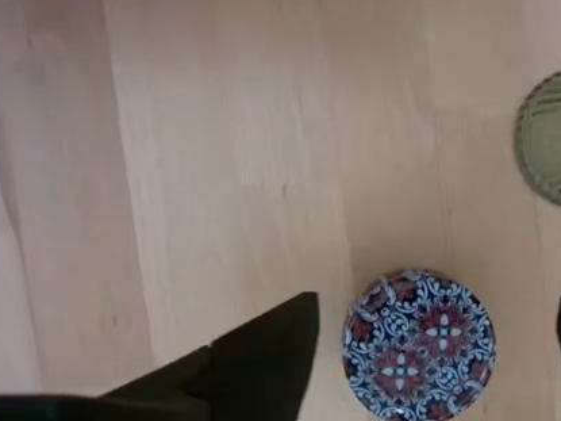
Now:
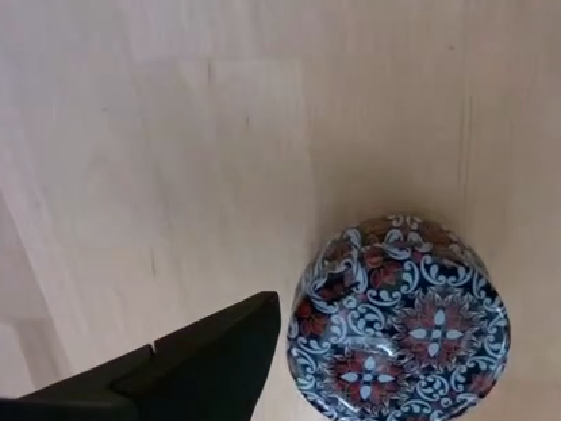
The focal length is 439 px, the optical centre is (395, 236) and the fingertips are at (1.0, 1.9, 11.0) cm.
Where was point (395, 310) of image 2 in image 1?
[415, 315]
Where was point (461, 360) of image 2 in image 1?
[463, 353]
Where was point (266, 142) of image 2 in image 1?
[318, 231]
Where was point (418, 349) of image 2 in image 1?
[433, 345]
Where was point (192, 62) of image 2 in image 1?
[273, 185]
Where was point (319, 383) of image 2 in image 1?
[367, 378]
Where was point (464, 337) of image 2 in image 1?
[463, 334]
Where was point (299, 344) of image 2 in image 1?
[352, 347]
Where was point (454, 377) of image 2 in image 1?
[461, 367]
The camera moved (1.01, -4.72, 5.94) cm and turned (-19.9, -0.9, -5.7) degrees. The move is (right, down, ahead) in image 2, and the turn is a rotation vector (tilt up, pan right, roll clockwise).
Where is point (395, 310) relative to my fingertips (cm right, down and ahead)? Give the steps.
In image 1: (415, 315)
Lens distortion: small
Without the rotation = (415, 315) rotated by (19.9, 0.9, 5.7) degrees = (422, 163)
Disparity in y = 163 - 310 = -147 px
Pixels from centre = 163 - 236 = -73 px
Depth = (focal length * move down - pixels from centre * move ahead) / disparity = (439 * (-4.72) - (-73) * 5.94) / (-147) = (-2072.08 - (-433.62)) / (-147) = -1638.46 / (-147) = 11.1 cm
Right of the camera = (x - centre x) * depth / focal length = (395 - 395) * 11.1 / 439 = 0.0 cm
Down from the camera = (y - centre y) * depth / focal length = (310 - 236) * 11.1 / 439 = 1.9 cm
From the fingertips = (right, down, depth) - fingertips = (0.0, 1.9, 11.1) - (1.0, 1.9, 11.0) = (-1.0, 0.0, 0.1) cm
Between the fingers? yes
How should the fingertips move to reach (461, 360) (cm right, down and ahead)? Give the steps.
In image 1: (463, 353)
Lens distortion: small
Without the rotation = (463, 353) rotated by (19.9, 0.9, 5.7) degrees = (464, 204)
Disparity in y = 204 - 360 = -156 px
Pixels from centre = 204 - 236 = -32 px
Depth = (focal length * move down - pixels from centre * move ahead) / disparity = (439 * (-4.72) - (-32) * 5.94) / (-156) = (-2072.08 - (-190.08)) / (-156) = -1882 / (-156) = 12.1 cm
Right of the camera = (x - centre x) * depth / focal length = (461 - 395) * 12.1 / 439 = 1.8 cm
Down from the camera = (y - centre y) * depth / focal length = (360 - 236) * 12.1 / 439 = 3.4 cm
From the fingertips = (right, down, depth) - fingertips = (1.8, 3.4, 12.1) - (1.0, 1.9, 11.0) = (0.8, 1.5, 1.1) cm
Between the fingers? no
